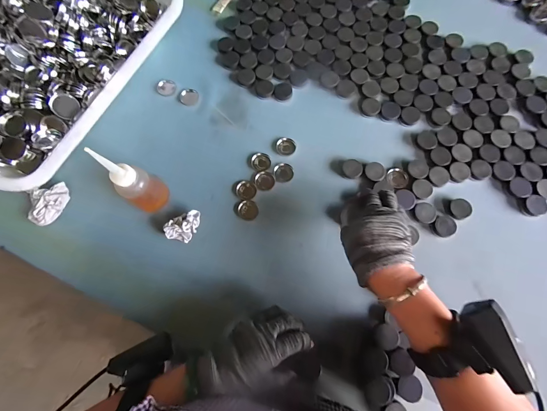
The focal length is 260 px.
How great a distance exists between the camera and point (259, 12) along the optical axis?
52.8cm

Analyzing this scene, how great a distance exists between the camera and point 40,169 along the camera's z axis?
35.9 cm

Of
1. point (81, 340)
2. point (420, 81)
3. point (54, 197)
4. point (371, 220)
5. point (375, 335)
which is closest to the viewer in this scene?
point (371, 220)

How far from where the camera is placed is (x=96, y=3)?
0.42m

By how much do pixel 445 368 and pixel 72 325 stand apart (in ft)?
4.30

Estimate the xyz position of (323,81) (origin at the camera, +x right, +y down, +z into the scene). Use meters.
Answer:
(0.094, -0.230, 0.481)

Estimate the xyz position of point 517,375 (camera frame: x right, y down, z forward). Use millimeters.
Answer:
(206, 144, 218)

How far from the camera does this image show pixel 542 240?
15.29 inches

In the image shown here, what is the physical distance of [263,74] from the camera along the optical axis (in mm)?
488

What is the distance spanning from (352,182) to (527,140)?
300mm

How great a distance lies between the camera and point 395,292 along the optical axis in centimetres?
28.3

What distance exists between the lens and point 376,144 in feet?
1.49

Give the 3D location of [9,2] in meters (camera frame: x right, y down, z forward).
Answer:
(-0.384, -0.295, 0.376)

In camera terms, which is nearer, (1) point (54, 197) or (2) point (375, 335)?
(2) point (375, 335)

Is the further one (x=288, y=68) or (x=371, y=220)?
(x=288, y=68)

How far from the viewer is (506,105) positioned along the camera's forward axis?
0.45 m

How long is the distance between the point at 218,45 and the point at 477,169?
0.52m

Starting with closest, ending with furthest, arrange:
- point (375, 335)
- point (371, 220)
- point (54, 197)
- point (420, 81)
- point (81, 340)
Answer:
point (371, 220) < point (375, 335) < point (54, 197) < point (420, 81) < point (81, 340)

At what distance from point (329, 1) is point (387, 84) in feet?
0.73

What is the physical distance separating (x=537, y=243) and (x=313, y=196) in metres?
0.34

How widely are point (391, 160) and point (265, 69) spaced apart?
0.29 metres

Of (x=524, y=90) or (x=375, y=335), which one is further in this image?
(x=524, y=90)

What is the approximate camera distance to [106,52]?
0.44 meters
